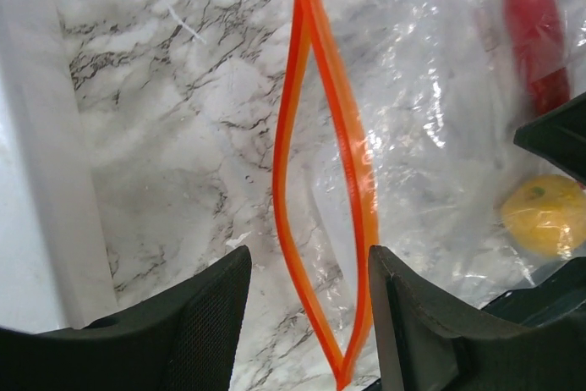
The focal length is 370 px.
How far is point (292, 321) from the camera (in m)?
0.277
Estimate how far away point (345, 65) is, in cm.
23.6
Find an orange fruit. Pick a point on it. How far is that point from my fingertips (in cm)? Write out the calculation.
Where the fingertips would meet: at (309, 253), depth ≈ 14.9 cm
Orange fruit: at (546, 211), depth ≈ 26.3 cm
Ahead = object depth - fingertip depth = 26.3 - 14.9 = 11.4 cm
Right of the fingertips ≈ 16.6 cm
Down from the fingertips ≈ -1.6 cm
Total distance = √(ahead² + right² + down²) = √(11.4² + 16.6² + (-1.6)²) = 20.2 cm
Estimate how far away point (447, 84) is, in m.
0.258
